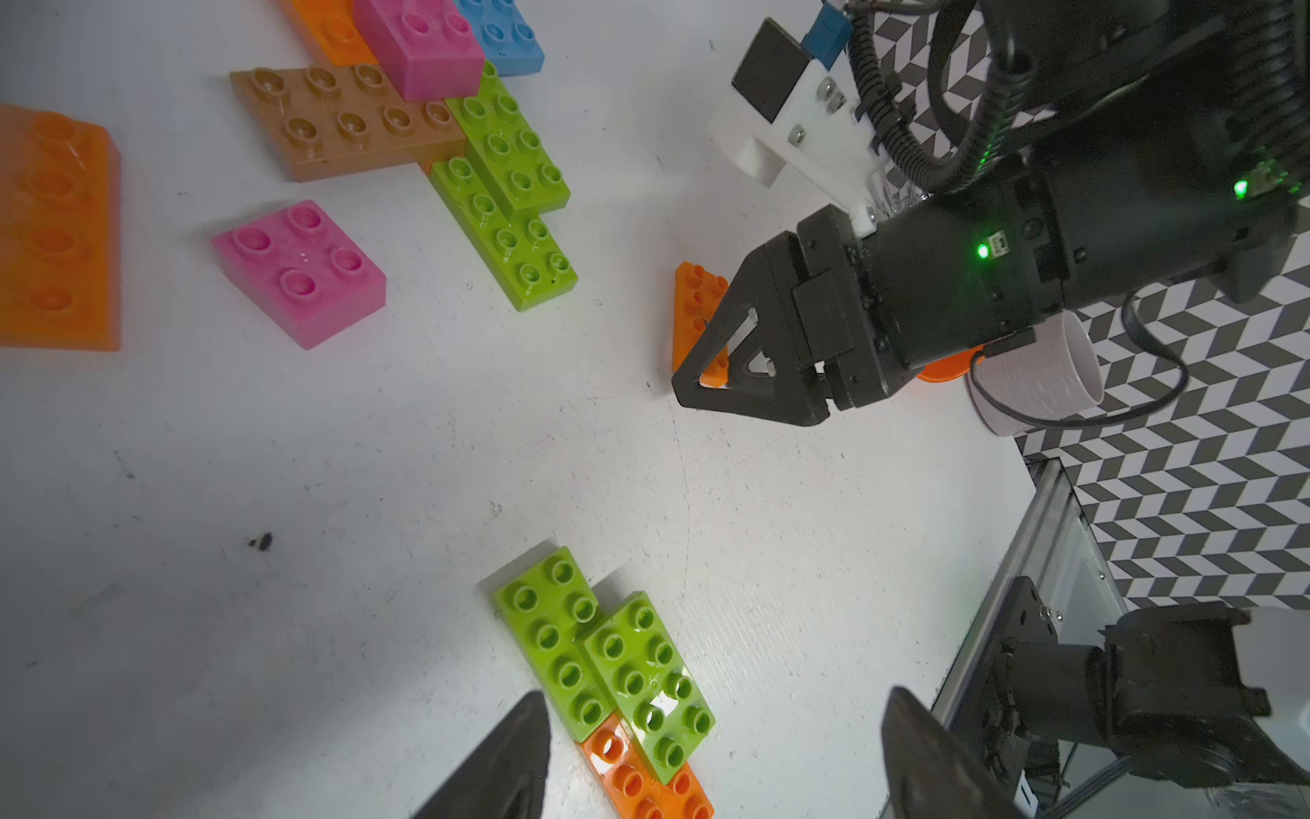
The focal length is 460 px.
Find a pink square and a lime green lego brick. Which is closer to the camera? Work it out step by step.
Pink square: at (293, 260), depth ≈ 14.8 cm
Lime green lego brick: at (516, 246), depth ≈ 19.9 cm
Comparison: 14.8 < 19.9
Closer to the camera: pink square
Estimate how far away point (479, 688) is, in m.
0.17
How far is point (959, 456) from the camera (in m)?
0.41
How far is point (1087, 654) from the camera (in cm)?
31.0
